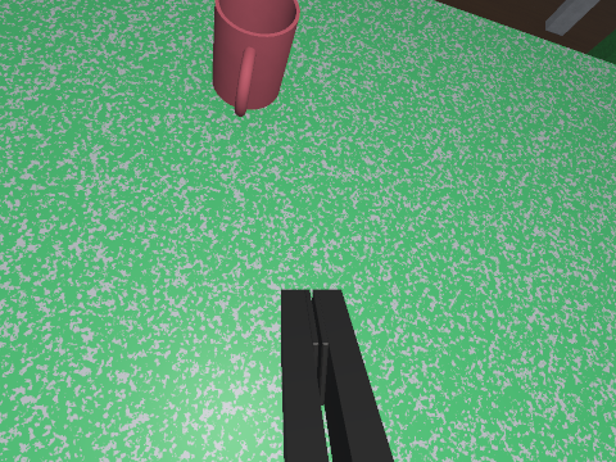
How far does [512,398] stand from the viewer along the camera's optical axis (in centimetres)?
31.2

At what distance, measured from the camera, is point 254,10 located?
1.063 ft

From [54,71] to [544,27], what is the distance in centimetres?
249.7

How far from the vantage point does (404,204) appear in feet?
1.164

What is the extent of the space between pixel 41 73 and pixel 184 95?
12.5 cm

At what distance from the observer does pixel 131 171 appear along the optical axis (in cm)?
29.5

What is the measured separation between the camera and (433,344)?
311mm

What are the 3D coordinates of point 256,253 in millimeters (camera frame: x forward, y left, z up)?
(298, 43, -18)

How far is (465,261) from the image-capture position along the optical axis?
0.349m

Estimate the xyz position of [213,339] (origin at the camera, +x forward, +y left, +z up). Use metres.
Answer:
(0.265, 0.070, -0.079)

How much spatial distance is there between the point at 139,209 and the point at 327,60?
0.253 m

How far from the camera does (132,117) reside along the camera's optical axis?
0.314m

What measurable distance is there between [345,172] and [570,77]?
1.111ft

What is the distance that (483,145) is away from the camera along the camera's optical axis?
40.8 centimetres
